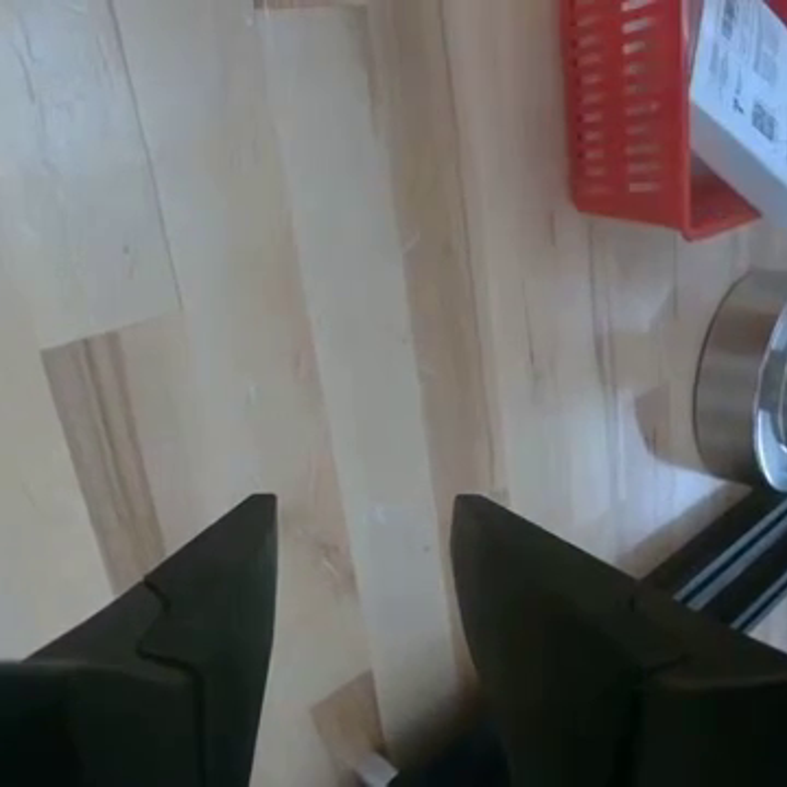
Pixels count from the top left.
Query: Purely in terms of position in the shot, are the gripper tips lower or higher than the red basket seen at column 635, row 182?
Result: Lower.
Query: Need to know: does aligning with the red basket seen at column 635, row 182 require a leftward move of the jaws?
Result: Nope.
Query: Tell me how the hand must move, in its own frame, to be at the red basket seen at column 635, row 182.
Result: Right by 4.7 inches / up by 1.5 inches / forward by 7.4 inches.
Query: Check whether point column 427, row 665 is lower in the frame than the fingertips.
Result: Yep.
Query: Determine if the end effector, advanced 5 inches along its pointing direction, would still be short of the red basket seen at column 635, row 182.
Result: Yep.
